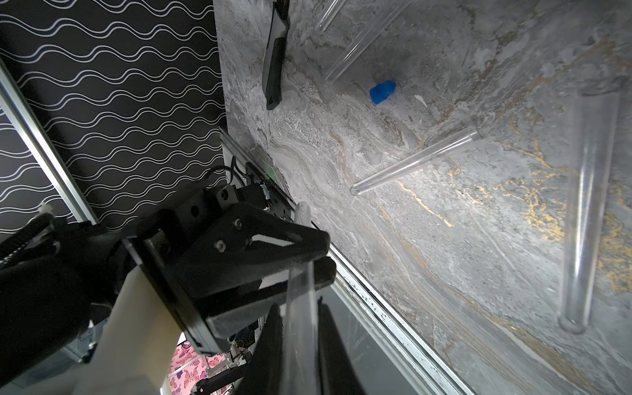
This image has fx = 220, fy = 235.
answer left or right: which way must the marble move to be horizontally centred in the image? left
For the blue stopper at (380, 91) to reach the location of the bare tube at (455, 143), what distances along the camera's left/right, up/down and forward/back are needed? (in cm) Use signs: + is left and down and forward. -5.0, +5.4, -3.4
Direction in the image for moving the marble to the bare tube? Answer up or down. up
